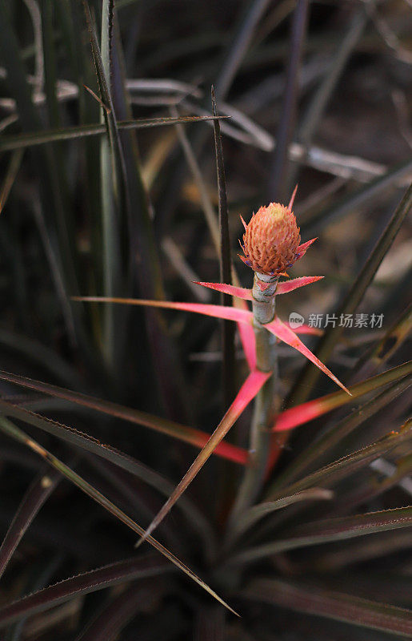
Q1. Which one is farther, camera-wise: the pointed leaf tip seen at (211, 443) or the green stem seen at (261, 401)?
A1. The green stem

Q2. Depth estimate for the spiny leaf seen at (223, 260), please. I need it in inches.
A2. 23.1 inches

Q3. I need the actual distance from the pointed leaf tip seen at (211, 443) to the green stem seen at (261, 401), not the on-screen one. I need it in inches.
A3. 4.0 inches

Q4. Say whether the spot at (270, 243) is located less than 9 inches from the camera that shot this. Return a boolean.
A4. False

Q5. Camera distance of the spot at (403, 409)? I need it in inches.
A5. 27.2 inches

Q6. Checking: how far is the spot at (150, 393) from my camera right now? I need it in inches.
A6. 34.4 inches

